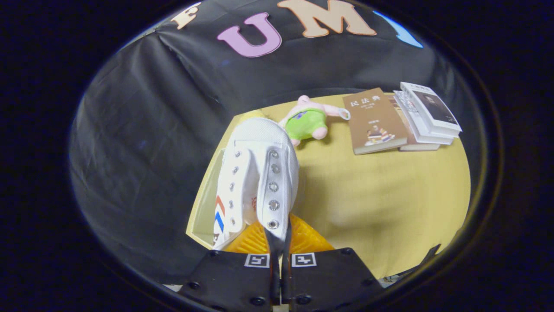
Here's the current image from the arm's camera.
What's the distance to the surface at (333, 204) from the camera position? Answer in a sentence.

Measured from the camera, the surface at (333, 204) is 0.334 meters away.

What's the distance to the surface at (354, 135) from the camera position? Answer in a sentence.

Measured from the camera, the surface at (354, 135) is 0.366 meters away.

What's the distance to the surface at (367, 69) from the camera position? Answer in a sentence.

Measured from the camera, the surface at (367, 69) is 0.435 meters away.

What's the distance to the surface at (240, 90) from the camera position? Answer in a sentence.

Measured from the camera, the surface at (240, 90) is 0.776 meters away.

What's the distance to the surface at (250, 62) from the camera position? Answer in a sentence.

Measured from the camera, the surface at (250, 62) is 0.585 meters away.

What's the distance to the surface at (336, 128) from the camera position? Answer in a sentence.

Measured from the camera, the surface at (336, 128) is 0.454 meters away.

